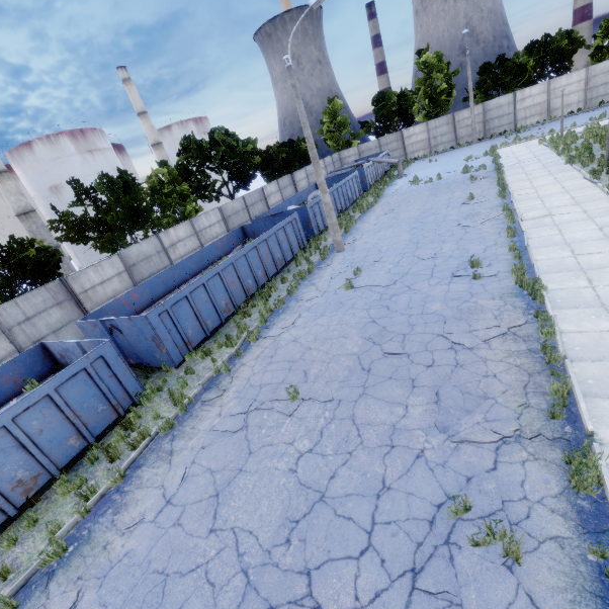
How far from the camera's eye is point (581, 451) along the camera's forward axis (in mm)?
4604

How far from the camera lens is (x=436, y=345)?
26.9 feet

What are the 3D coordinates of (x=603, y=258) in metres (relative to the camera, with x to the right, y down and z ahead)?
(8.46, -1.30, 9.28)

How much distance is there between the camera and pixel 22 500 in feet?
24.1

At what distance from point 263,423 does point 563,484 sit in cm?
557

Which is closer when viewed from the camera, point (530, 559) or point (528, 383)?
point (530, 559)

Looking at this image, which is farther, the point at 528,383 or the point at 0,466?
the point at 0,466

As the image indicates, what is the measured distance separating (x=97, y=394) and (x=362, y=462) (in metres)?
7.50

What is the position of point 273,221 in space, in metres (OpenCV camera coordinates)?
(-1.93, -5.18, 20.21)

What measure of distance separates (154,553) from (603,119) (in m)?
38.1

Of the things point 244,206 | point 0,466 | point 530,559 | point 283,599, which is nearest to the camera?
point 530,559

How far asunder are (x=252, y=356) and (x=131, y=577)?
6084mm

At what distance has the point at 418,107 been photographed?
40888 mm

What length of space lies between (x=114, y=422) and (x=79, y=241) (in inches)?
602

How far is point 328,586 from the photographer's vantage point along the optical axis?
173 inches

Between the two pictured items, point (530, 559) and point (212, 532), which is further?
point (212, 532)

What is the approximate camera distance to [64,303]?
1455cm

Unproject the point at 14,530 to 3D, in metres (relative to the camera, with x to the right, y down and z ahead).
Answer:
(-6.46, 5.04, 7.06)

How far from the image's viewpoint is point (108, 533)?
6.24 m

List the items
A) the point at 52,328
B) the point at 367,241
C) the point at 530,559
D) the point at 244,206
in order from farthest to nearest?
the point at 244,206, the point at 367,241, the point at 52,328, the point at 530,559

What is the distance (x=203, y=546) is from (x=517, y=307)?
8911 millimetres

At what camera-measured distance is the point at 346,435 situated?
6.57 meters

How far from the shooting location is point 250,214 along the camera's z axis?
26516mm
